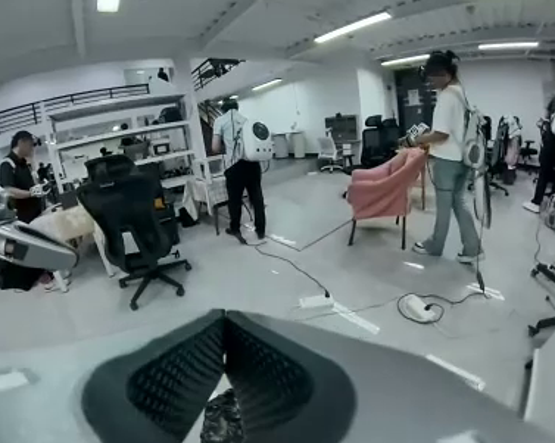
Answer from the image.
- From the camera's point of view, which is nearer: the spot at (x=112, y=30) or the spot at (x=127, y=317)?
= spot at (x=127, y=317)
- Depth to the spot at (x=83, y=245), please. [feet]
= 8.2
- Let me know the depth of the spot at (x=349, y=147). [feet]
= 17.0
- camera to the spot at (x=152, y=158) distance pls
[feet]
= 8.2
- Estimate the distance from the camera to the spot at (x=77, y=168). [feet]
= 6.7
